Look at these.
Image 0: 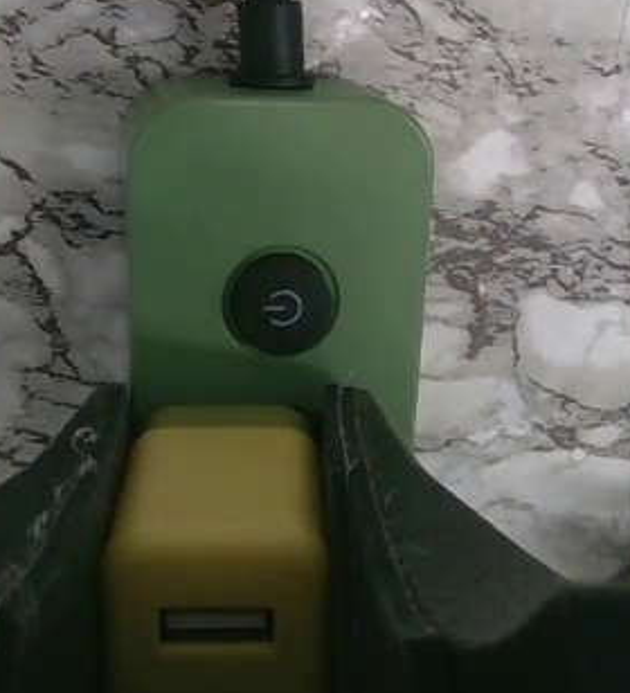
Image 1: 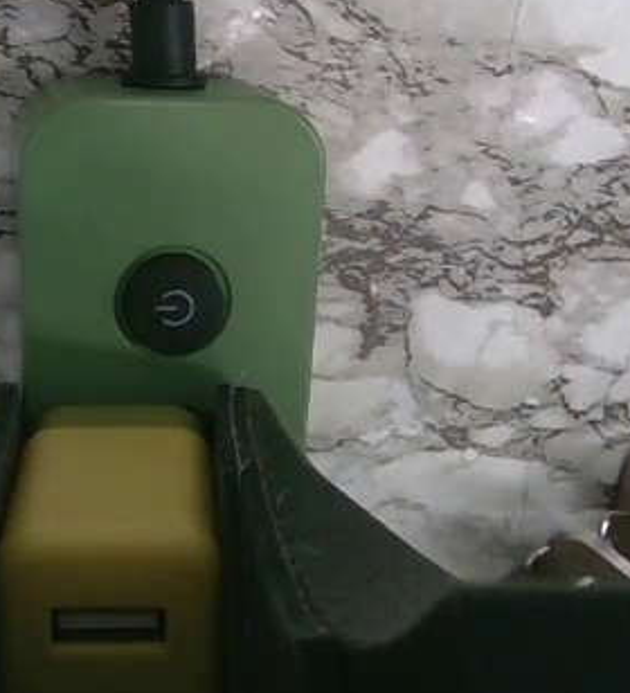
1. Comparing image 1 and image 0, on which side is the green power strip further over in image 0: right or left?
right
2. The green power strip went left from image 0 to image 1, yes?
yes
